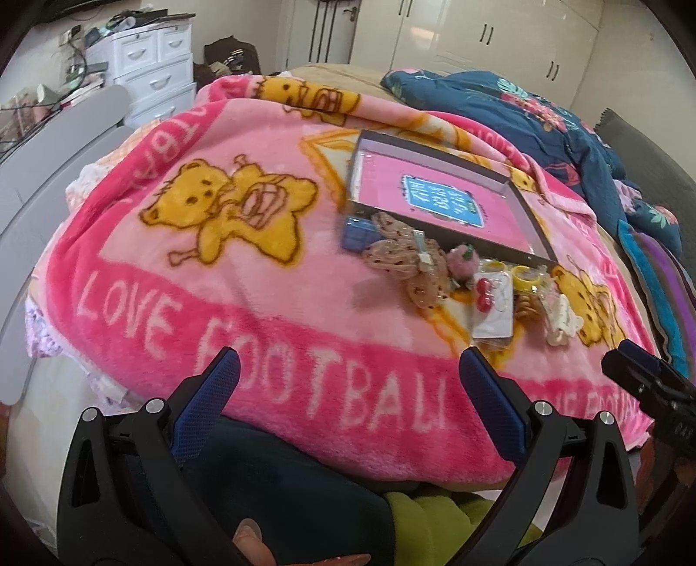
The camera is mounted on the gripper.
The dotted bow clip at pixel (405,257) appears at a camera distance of 8.6 in.
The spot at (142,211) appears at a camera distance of 9.6 in.
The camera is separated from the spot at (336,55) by 92.2 in.
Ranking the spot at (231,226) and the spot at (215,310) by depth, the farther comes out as the spot at (231,226).
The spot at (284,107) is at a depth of 16.8 in.
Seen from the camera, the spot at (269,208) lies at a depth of 11.2 in.
